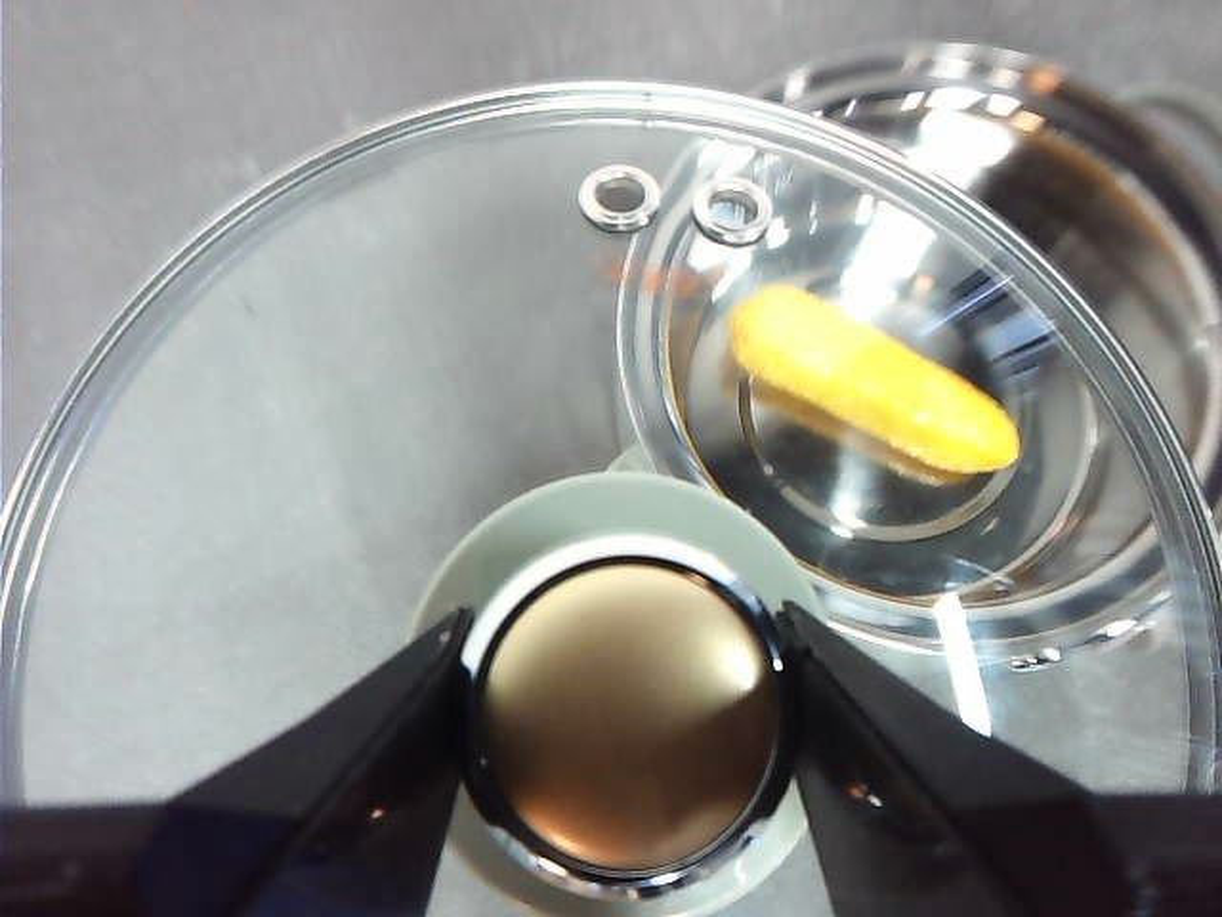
Query: If the gripper drifted off the lid at (375, 354) and ended up over the yellow corn at (795, 342), which way did it drift, left or right?
Result: right
Query: Would the horizontal pixel coordinate of the centre be larger than that of the yellow corn at (795, 342)?
Result: no
